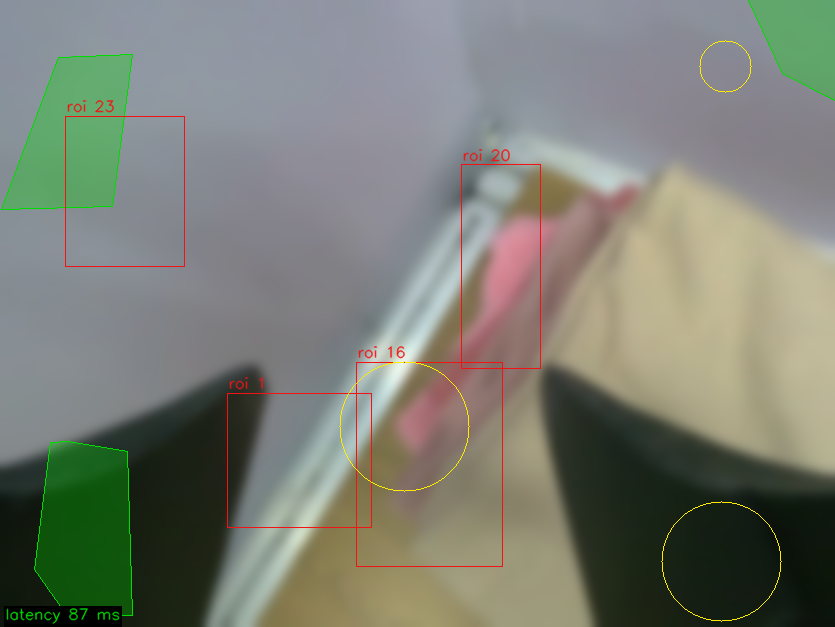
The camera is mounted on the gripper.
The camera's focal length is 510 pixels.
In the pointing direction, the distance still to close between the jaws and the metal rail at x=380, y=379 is 5 inches.
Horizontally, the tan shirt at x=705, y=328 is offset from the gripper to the right.
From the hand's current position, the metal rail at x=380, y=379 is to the left.
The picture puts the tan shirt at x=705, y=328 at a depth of 9 inches.
